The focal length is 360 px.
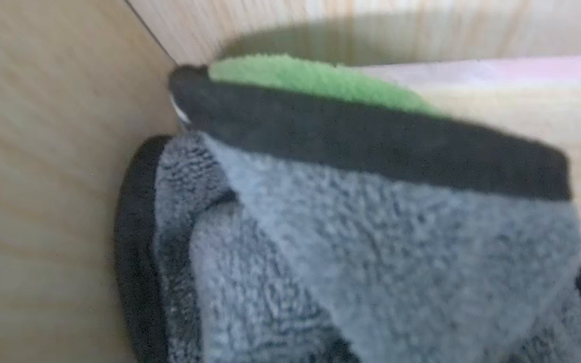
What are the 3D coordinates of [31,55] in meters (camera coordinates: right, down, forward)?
(-0.047, -0.022, 0.068)

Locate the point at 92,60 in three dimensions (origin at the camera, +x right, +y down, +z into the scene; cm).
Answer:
(-4.4, -2.5, 8.3)

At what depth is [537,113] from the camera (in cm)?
11.9

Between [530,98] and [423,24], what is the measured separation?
5.8 cm

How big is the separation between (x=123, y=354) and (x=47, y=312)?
0.029m

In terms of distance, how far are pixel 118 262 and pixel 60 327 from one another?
0.053 ft

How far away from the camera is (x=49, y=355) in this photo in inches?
2.94

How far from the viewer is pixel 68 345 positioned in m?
0.080

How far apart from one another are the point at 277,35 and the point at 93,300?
78 millimetres

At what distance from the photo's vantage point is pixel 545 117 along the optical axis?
0.118 metres

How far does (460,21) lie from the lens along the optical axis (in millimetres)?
89

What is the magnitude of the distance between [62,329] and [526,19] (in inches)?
4.97

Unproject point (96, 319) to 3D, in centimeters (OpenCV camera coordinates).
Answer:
(-4.5, 3.0, 8.7)

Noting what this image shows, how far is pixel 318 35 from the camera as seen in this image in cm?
9.8

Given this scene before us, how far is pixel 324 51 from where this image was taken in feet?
0.341

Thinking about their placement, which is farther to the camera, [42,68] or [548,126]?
[548,126]

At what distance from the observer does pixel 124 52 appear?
0.305ft

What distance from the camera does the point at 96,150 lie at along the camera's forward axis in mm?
86
